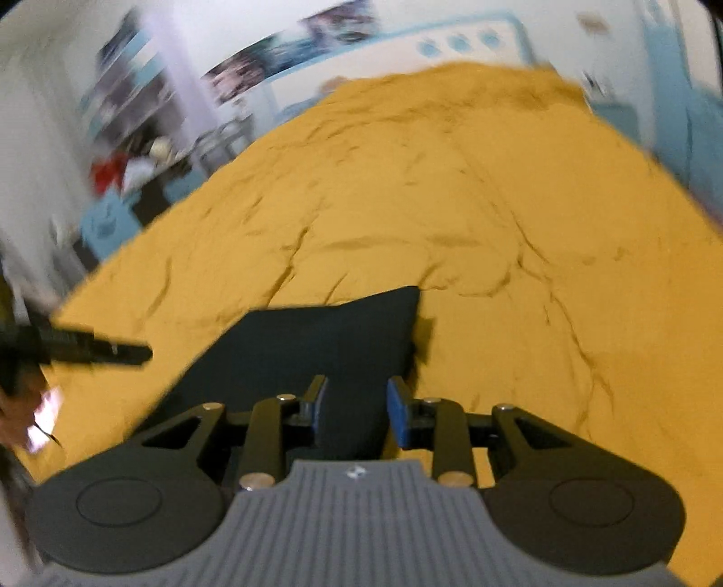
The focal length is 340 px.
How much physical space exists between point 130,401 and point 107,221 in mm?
1996

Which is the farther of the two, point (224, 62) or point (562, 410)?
point (224, 62)

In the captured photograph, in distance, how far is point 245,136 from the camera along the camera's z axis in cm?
192.2

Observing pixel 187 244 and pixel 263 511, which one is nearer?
pixel 263 511

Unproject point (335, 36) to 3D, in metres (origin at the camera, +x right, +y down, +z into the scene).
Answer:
(-0.140, -1.559, 1.501)

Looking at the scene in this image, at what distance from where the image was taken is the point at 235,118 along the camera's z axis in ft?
6.142

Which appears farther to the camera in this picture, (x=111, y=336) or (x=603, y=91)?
(x=603, y=91)

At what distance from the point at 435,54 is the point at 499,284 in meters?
1.734

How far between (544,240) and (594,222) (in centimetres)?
8.4

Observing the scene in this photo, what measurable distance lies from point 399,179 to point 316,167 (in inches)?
17.11

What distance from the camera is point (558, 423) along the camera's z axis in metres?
0.178

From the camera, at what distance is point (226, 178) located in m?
1.157

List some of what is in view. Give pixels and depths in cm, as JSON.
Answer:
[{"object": "wrinkled bedspread", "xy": [452, 203], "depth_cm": 50.0}, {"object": "pants", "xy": [326, 343], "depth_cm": 28.7}]

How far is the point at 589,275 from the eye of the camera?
28.2cm

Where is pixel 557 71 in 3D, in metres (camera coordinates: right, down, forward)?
(1.097, -1.281, 1.275)

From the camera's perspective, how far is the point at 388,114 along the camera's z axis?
1177 millimetres

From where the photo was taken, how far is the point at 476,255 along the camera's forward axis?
0.378 metres

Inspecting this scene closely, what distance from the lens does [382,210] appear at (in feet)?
1.867
